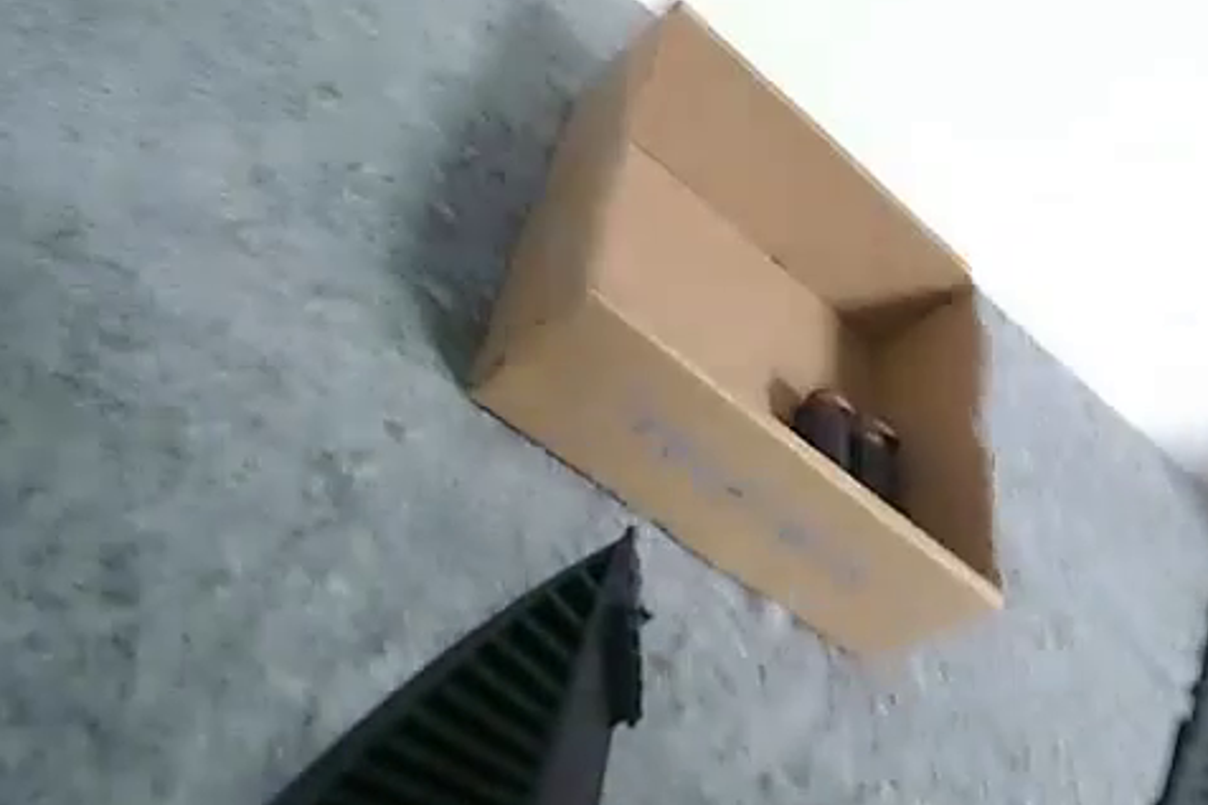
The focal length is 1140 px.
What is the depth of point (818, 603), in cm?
32.7
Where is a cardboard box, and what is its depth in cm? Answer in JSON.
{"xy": [579, 318], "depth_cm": 26.3}
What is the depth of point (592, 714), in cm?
11.2
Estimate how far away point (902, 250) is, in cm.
41.7
